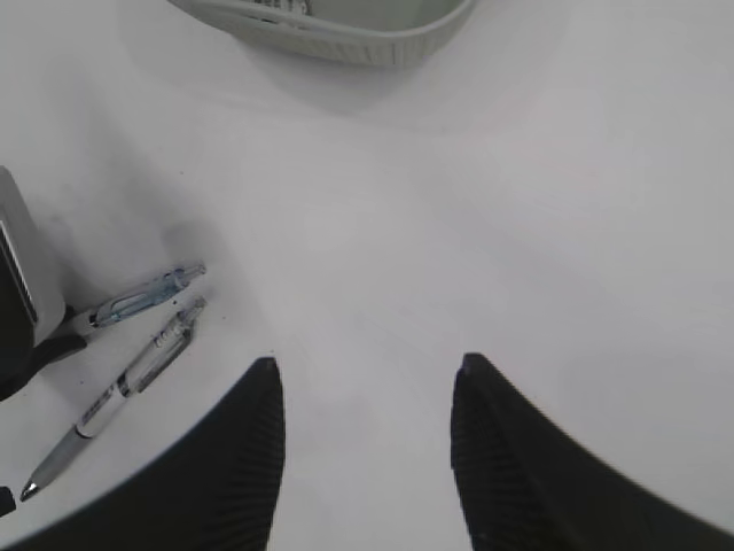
(1) How far into the scene is the grey pen at pixel (172, 341), counting from the camera? Reply in plain English.
Solution: The z-distance from the camera to the grey pen at pixel (172, 341) is 11.7 in.
(2) Compute the lateral displacement of the basket at pixel (385, 33) from the center of the fingertips. Reply in plain English.
Solution: The left/right gap between the gripper fingers and the basket at pixel (385, 33) measures 0.4 in right.
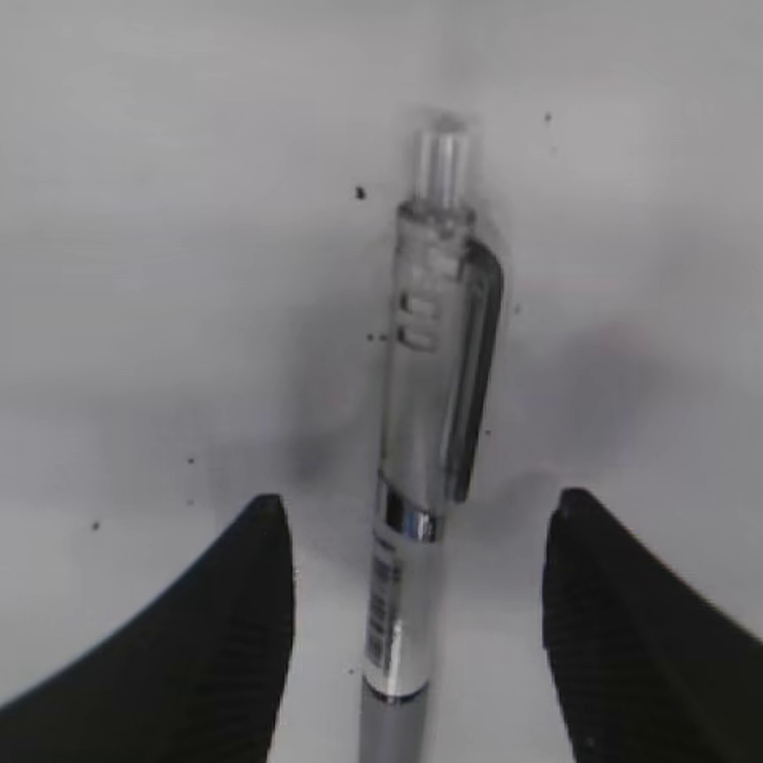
(3) How far into the scene is the grey pen at pixel (447, 278), counting from the camera? Reply in plain English.
Solution: The z-distance from the camera to the grey pen at pixel (447, 278) is 4.1 in.
(4) Compute the lateral displacement of the grey pen at pixel (447, 278) from the center of the fingertips. Reply in plain English.
Solution: The left/right gap between the gripper fingers and the grey pen at pixel (447, 278) measures 0.2 in right.
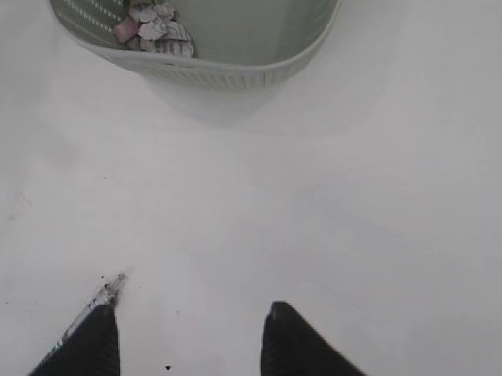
(5) How far into the scene is the basket at pixel (253, 44), counting from the camera? Reply in plain English.
Solution: The z-distance from the camera to the basket at pixel (253, 44) is 12.6 in.
(6) Compute the lateral displacement of the basket at pixel (253, 44) from the center of the fingertips. Reply in plain English.
Solution: The left/right gap between the gripper fingers and the basket at pixel (253, 44) measures 1.9 in right.
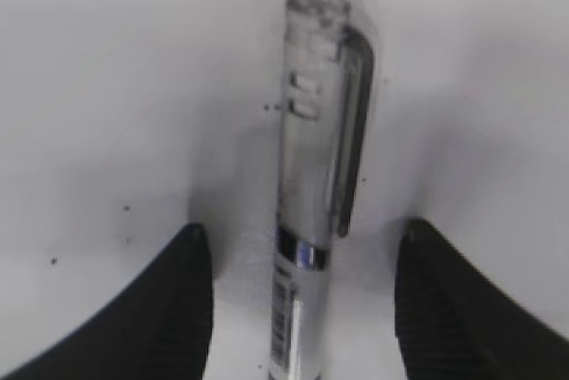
(7) How far into the scene is the grey pen at pixel (328, 68), counting from the camera? Reply in plain English.
Solution: The z-distance from the camera to the grey pen at pixel (328, 68) is 3.7 in.
(8) Compute the lateral displacement of the grey pen at pixel (328, 68) from the center of the fingertips. Reply in plain English.
Solution: The left/right gap between the gripper fingers and the grey pen at pixel (328, 68) measures 0.2 in right.
